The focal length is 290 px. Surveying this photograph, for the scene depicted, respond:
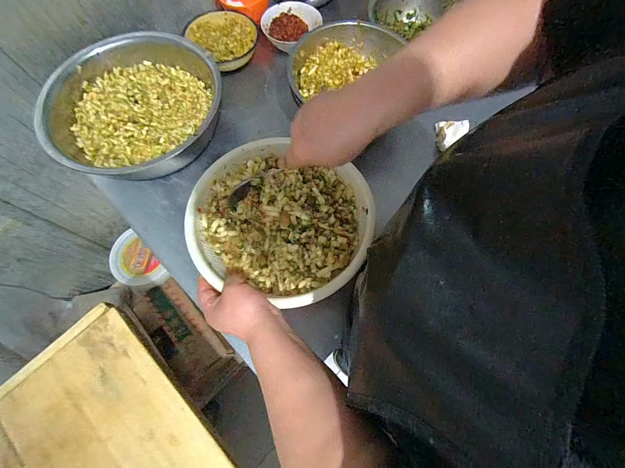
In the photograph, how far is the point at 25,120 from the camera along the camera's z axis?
649 mm

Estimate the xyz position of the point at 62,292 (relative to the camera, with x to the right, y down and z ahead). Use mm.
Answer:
(-933, 219, 1071)

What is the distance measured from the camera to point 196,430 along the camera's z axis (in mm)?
509

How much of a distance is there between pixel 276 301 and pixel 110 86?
618mm

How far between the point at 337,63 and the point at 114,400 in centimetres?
79.0

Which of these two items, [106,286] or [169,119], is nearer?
[169,119]

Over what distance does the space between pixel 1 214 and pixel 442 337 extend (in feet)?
3.426

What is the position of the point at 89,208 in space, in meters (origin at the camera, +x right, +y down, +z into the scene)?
(-0.728, -0.084, 0.936)

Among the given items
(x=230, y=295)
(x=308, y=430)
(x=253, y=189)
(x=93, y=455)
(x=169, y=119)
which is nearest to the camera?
(x=308, y=430)

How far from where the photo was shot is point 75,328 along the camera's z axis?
1.872 feet

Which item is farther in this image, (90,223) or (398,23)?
(90,223)

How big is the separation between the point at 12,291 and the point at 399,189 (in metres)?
1.202

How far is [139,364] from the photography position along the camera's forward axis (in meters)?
0.548

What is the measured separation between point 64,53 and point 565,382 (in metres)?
0.989

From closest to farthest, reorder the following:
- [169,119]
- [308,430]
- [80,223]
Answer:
[308,430] < [169,119] < [80,223]

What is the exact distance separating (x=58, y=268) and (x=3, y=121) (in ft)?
1.856

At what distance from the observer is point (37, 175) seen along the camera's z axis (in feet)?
2.451

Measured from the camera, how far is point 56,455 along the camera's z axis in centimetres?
49.1

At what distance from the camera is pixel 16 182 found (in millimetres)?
722

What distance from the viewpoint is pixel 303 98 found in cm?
58.6

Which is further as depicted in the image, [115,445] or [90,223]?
[90,223]

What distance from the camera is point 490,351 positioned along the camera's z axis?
28.8 cm

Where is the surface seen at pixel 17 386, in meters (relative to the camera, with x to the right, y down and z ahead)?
(-0.533, 0.277, 0.520)
